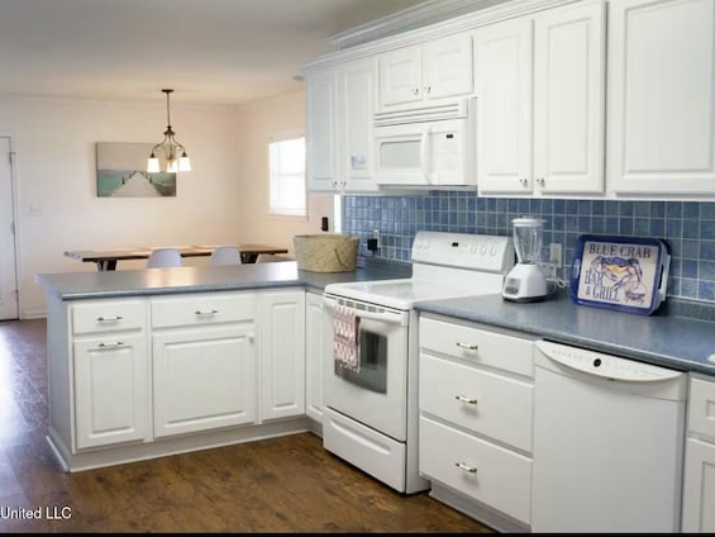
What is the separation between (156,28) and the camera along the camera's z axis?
193 inches

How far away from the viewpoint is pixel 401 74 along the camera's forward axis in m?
3.88

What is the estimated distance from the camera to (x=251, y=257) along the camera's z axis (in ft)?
25.1

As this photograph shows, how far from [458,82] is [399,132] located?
47 centimetres

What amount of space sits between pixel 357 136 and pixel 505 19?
122 centimetres

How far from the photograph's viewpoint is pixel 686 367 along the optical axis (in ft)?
7.32

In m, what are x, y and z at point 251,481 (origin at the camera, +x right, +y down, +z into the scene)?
(-0.48, 0.96, 3.62)

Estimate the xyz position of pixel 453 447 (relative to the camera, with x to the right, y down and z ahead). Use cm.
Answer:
(38, 70, 314)

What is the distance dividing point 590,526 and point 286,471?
1.60 metres

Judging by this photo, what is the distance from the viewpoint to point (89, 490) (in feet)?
11.5

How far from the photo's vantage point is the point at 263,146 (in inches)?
343

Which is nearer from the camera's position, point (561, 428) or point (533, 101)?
point (561, 428)

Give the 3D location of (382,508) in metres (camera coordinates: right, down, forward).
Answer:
(0.10, 0.98, 3.29)

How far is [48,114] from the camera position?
8.34m

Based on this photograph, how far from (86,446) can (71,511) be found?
45 centimetres

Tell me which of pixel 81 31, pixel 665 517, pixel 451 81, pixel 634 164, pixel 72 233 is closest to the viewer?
pixel 665 517

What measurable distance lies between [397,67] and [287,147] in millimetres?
4461

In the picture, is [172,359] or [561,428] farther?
[172,359]

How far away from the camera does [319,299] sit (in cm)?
400

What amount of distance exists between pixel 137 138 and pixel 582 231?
646 centimetres

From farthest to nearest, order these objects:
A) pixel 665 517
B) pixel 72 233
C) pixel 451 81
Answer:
pixel 72 233 > pixel 451 81 > pixel 665 517

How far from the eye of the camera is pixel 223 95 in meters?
8.20

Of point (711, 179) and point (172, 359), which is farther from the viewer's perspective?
point (172, 359)
